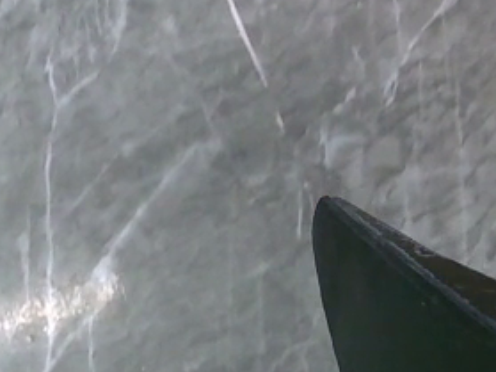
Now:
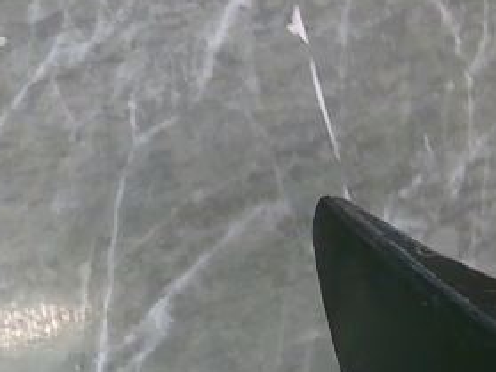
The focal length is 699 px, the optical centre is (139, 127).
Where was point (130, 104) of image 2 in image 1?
[48, 67]
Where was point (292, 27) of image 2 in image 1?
out of view
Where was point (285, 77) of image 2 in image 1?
[201, 12]
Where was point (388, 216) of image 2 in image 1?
[324, 135]
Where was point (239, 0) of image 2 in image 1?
out of view
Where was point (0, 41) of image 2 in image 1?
out of view
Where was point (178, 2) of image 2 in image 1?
out of view
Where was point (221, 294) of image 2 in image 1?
[163, 242]
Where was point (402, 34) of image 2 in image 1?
out of view
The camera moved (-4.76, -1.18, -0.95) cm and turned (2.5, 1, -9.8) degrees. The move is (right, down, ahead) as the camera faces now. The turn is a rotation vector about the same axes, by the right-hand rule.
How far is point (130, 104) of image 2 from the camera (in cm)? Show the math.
Match in image 1: (48, 67)
Lens distortion: small
With the camera's turn undone = (48, 67) rotated by (-2.5, -1, 9.8) degrees = (45, 82)
Disparity in x = 45 − 130 = -85 px
Pixels from centre = 45 − 139 = -94 px
Depth = (focal length × move right − pixels from centre × move ahead) / disparity = (699 × (-4.76) − (-94) × (-0.95)) / (-85) = (-3327.24 − 89.3) / (-85) = -3416.54 / (-85) = 40.2 cm
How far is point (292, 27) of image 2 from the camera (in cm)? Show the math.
Match in image 1: out of view, so can't triangulate
Depth ≈ 41.8 cm
